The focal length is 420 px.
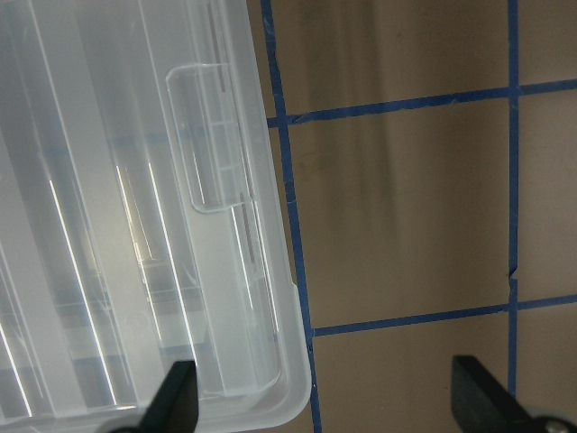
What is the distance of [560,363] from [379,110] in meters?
0.38

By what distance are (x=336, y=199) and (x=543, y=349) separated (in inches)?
12.19

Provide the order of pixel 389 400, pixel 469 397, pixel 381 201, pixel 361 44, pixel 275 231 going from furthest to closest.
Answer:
pixel 389 400, pixel 381 201, pixel 361 44, pixel 275 231, pixel 469 397

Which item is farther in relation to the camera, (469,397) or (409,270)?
(409,270)

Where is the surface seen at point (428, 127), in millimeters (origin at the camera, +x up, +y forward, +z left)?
(91, 429, -142)

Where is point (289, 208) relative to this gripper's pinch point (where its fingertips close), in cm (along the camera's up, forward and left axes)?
(6.6, 28.5, 1.2)

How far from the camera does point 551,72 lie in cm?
41.9

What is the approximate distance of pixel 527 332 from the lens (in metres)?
0.49

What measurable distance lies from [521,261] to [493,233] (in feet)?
0.16

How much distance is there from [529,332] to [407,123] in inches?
11.30

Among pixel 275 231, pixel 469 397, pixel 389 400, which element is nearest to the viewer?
pixel 469 397

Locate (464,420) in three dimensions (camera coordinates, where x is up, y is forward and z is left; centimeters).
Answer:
(-6.6, 13.4, -5.6)

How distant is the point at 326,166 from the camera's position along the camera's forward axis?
43.6 centimetres

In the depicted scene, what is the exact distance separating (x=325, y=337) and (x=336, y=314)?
3.2 cm

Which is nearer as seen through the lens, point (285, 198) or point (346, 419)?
point (285, 198)

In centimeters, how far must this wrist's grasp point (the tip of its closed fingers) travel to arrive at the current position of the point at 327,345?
33.8

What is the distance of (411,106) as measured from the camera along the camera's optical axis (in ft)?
1.39

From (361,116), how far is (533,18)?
19.0 centimetres

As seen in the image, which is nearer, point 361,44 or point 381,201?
point 361,44

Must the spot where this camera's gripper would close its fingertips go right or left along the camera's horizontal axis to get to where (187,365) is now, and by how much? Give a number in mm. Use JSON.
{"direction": "left", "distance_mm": 46}

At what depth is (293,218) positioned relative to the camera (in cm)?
44.8

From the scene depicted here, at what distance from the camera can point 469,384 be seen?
5.12 inches

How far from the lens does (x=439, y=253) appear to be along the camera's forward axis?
1.516 ft

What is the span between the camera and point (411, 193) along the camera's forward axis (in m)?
0.45

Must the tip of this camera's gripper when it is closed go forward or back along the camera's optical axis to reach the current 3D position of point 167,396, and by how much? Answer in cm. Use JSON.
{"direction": "back", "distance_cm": 4.0}

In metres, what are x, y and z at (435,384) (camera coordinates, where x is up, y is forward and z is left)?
(-0.201, 0.501, -0.174)

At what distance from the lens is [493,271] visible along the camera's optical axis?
1.537 feet
